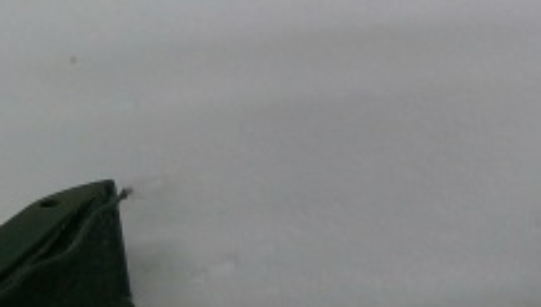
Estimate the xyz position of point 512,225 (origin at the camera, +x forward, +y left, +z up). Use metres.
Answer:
(0.131, -0.062, -0.018)

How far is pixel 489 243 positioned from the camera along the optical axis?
13.0cm

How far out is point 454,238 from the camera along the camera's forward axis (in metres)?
0.132

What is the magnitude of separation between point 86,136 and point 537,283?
128 millimetres

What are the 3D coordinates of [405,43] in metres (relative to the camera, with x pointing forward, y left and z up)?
(0.162, -0.041, 0.033)

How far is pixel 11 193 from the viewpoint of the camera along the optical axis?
15.3 cm

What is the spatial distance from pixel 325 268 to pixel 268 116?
4.7 cm

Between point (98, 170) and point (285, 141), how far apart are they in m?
0.052

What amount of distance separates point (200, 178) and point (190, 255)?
0.073 ft

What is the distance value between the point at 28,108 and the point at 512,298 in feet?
0.472

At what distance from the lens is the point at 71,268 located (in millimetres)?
89

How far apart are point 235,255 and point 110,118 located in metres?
0.057

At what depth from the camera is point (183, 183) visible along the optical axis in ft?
0.492

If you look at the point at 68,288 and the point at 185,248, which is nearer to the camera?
the point at 68,288

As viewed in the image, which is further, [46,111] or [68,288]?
[46,111]

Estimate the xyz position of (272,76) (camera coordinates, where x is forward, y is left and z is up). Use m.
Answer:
(0.162, -0.001, 0.022)

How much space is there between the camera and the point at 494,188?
0.136m

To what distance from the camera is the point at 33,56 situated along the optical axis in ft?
0.581

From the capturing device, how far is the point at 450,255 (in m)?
0.130

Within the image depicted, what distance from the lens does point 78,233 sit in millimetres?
92

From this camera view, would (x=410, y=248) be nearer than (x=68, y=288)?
No
